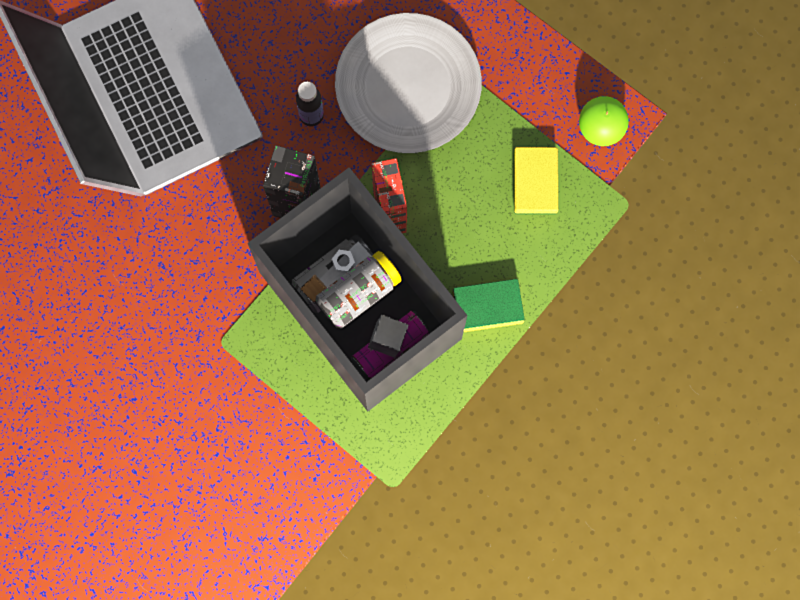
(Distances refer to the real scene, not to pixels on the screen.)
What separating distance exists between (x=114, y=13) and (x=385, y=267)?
2.338 ft

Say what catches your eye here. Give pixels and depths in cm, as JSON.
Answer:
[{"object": "sponge", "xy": [535, 180], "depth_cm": 267.9}, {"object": "bottle", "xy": [309, 104], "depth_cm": 262.5}]

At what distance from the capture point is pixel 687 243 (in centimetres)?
357.9

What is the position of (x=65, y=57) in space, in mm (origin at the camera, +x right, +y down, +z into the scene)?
(-570, -413, 2687)

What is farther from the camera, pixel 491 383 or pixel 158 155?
pixel 491 383

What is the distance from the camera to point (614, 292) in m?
3.56

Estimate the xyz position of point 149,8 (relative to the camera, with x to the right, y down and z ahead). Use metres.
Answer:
(-0.437, -0.509, 2.755)

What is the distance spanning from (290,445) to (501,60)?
762mm

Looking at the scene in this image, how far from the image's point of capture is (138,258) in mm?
2681

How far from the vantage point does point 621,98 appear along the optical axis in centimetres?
273.7

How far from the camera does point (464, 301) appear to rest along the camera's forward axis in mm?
2635

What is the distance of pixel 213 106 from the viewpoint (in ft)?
8.93

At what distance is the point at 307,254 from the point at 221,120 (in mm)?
279

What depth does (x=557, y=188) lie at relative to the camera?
2.68 meters

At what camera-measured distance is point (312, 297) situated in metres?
2.51

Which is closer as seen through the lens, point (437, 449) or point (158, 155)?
point (158, 155)

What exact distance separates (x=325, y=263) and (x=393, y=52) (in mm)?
411
